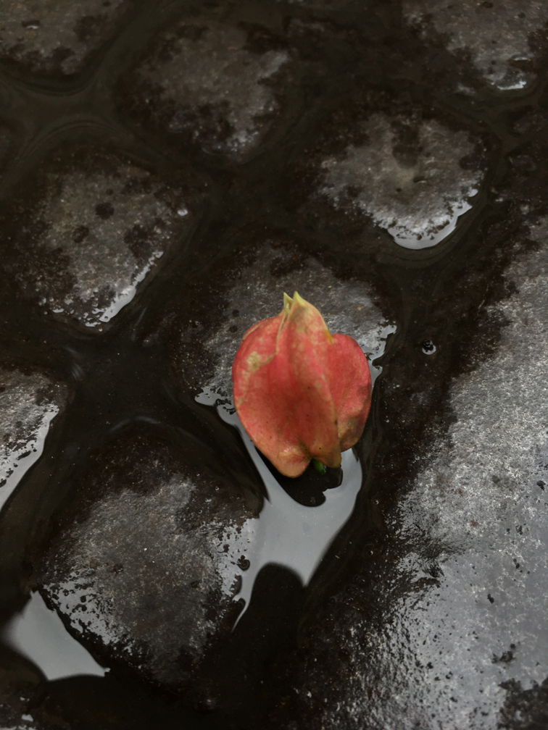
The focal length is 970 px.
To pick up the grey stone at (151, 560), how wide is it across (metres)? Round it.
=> Around 0.08 m
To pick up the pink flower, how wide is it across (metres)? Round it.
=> Around 0.05 m
